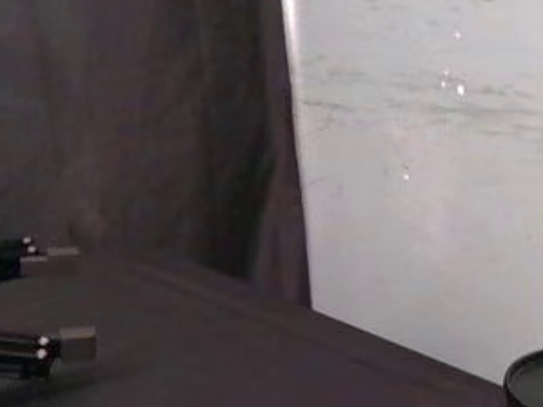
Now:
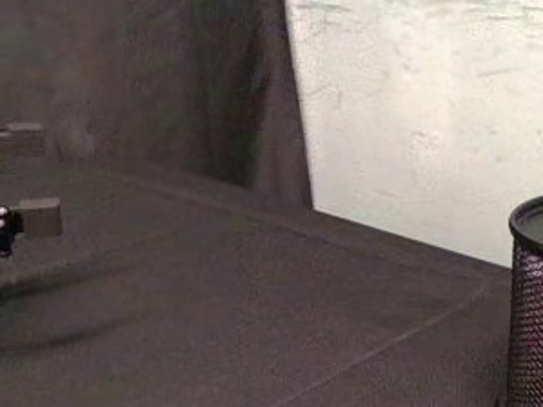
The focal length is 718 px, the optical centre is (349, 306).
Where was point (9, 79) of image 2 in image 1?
[29, 167]
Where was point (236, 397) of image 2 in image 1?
out of view
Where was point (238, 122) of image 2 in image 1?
[242, 209]
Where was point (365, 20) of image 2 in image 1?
[367, 122]
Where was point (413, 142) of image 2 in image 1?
[408, 237]
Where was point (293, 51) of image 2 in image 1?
[297, 143]
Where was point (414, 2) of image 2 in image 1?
[414, 110]
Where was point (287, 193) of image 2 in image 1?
[286, 275]
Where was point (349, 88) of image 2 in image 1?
[349, 181]
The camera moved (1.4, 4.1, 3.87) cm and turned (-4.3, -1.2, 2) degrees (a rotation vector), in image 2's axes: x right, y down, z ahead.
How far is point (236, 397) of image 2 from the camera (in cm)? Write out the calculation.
Match in image 1: out of view, so can't triangulate
Estimated depth ≈ 36.7 cm
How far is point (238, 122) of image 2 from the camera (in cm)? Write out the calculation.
Match in image 1: (242, 209)
Lens distortion: small
Corrected for the turn = (242, 209) rotated by (4.3, 1.2, -2) degrees = (252, 157)
Parallax in y = 157 - 122 = 35 px
Pixels from centre = 157 - 306 = -149 px
Depth = (focal length × move down - pixels from centre × move ahead) / parallax = (718 × 4.1 - (-149) × 3.87) / 35 = (2943.8 - (-576.63)) / 35 = 3520.43 / 35 = 100.6 cm
